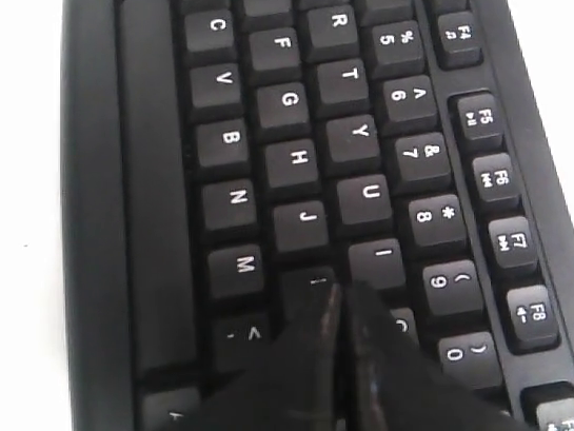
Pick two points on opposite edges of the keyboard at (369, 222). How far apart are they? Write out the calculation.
True size ~ 14.6 cm
Edge pixels: (64, 222), (570, 222)
Size in pixels = 570 - 64 = 506 px
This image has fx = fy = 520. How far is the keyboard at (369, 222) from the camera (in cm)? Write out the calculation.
Distance = focal length * true size / size in pixels = 520 * 14.6 / 506 = 15.0 cm
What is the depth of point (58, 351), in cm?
15.4
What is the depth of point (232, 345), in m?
0.136
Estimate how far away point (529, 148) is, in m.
0.154
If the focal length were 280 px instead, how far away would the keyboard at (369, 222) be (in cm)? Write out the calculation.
Distance = focal length * true size / size in pixels = 280 * 14.6 / 506 = 8.1 cm
